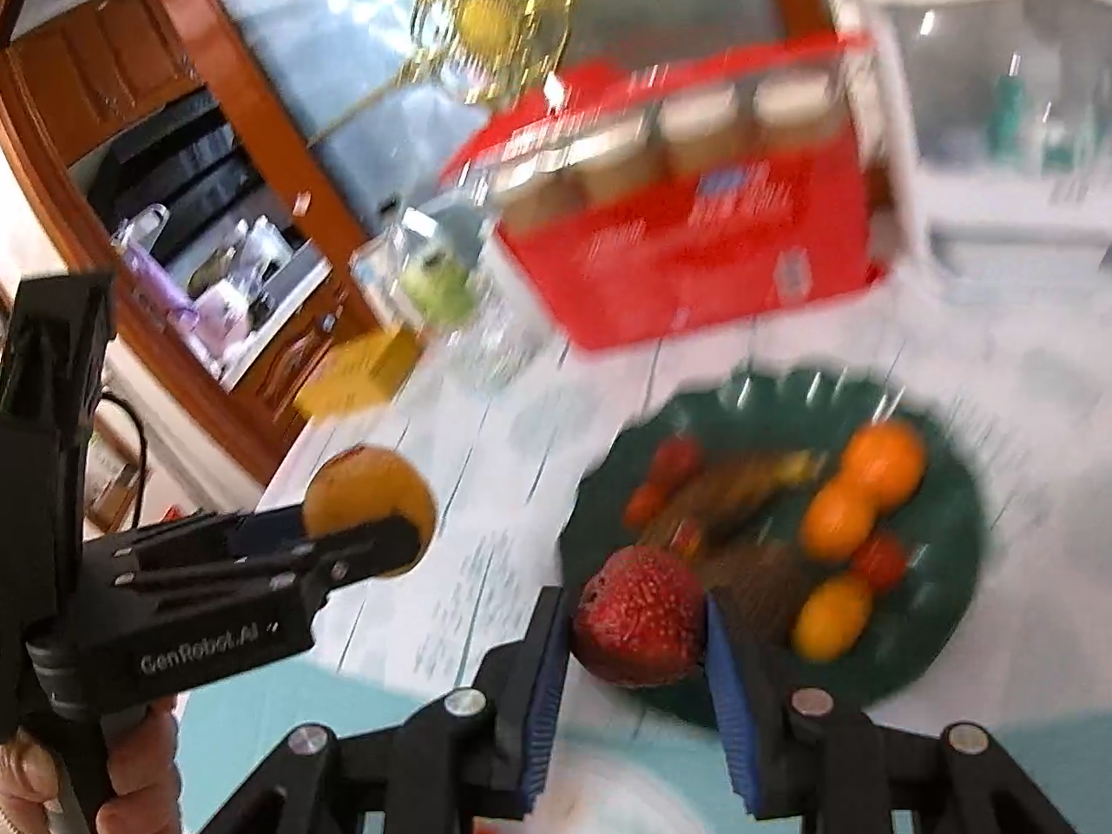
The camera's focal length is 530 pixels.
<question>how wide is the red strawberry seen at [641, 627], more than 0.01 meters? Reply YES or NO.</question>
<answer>YES</answer>
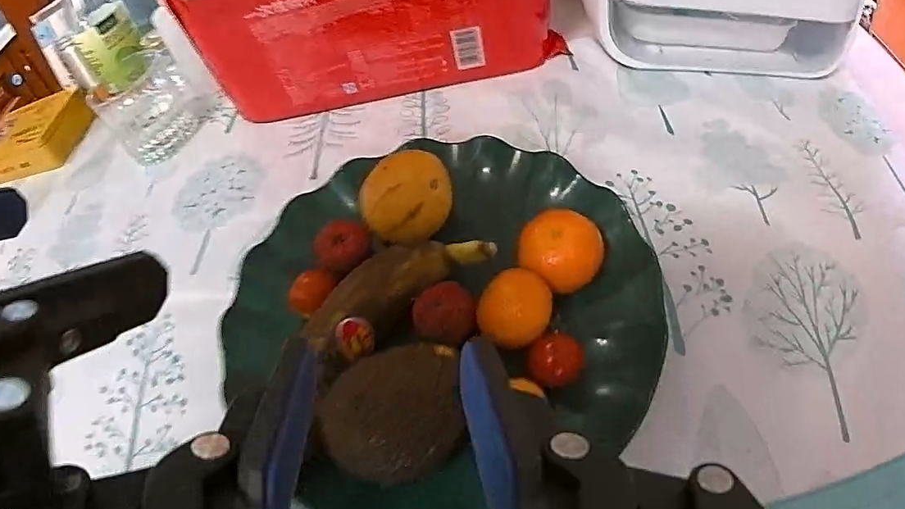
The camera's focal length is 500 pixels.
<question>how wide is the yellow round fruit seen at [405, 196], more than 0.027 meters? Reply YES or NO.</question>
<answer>YES</answer>
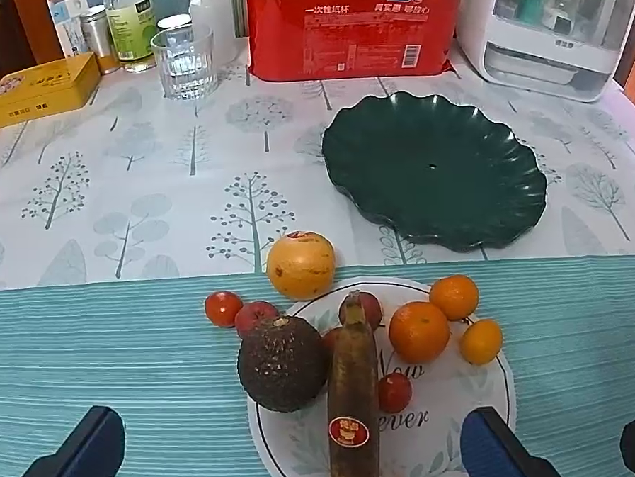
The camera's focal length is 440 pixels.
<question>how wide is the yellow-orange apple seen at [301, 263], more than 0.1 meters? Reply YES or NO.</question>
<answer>NO</answer>
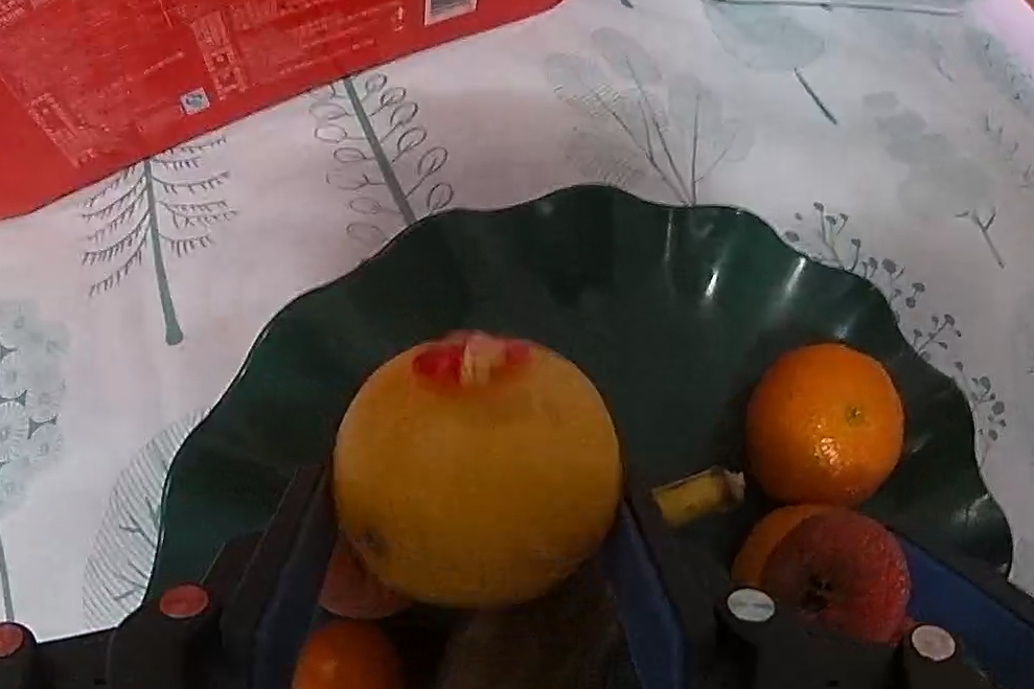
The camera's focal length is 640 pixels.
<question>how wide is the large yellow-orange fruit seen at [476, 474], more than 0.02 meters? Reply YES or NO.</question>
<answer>YES</answer>
